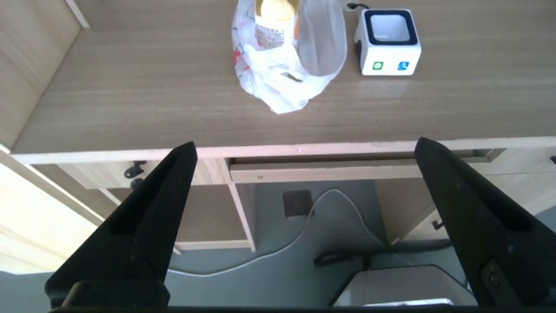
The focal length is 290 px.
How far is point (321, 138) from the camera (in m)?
0.441
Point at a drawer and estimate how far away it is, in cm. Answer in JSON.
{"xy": [99, 175], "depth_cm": 51.4}
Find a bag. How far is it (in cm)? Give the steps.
Position in the image: (314, 63)
Edges: (234, 56), (346, 56)
Size in pixels = 346 - 234 = 112 px
True size ≈ 19.4 cm
Distance = focal length × true size / size in pixels = 290 × 19.4 / 112 = 50.2 cm
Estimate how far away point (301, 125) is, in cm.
45.6
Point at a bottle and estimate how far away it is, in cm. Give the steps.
Position in the image: (276, 12)
Edges: (256, 24), (298, 24)
Size in pixels = 298 - 256 = 42 px
True size ≈ 6.1 cm
Distance = focal length × true size / size in pixels = 290 × 6.1 / 42 = 42.1 cm
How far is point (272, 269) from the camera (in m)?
1.013
